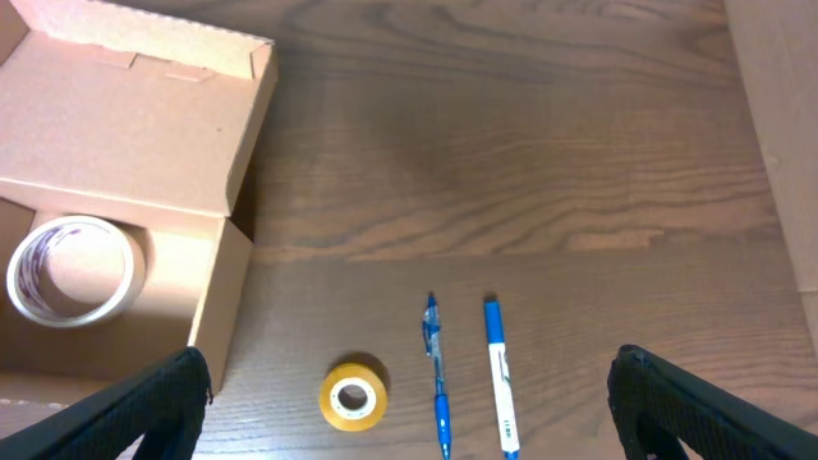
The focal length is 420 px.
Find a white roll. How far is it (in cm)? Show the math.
Location: (64, 228)
Edge pixels: (76, 216), (76, 326)
Apparent size = 326 - 216 = 110 px
Actual size ≈ 8.9 cm
Distance = focal length * actual size / apparent size = 420 * 8.9 / 110 = 34.0 cm
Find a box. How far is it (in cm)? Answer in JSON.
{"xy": [137, 87], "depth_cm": 32.0}
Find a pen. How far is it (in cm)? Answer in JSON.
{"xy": [430, 314], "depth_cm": 38.8}
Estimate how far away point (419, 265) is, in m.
0.402
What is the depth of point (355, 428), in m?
0.348
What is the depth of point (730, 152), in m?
0.488
